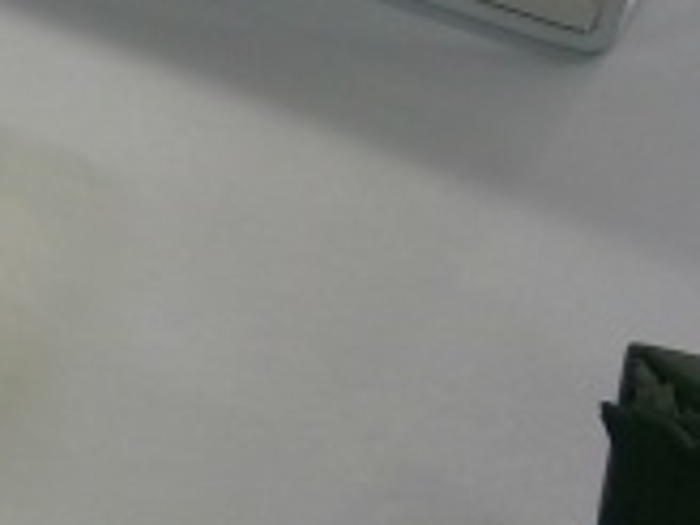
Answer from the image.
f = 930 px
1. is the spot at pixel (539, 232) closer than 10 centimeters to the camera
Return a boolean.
false
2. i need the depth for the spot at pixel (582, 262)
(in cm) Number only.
20.2
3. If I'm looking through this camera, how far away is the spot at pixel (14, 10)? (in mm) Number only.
244
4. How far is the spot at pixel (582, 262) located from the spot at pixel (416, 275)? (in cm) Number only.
3.4
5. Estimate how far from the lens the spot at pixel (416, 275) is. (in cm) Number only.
20.0
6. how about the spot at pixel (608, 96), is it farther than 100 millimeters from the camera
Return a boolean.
true
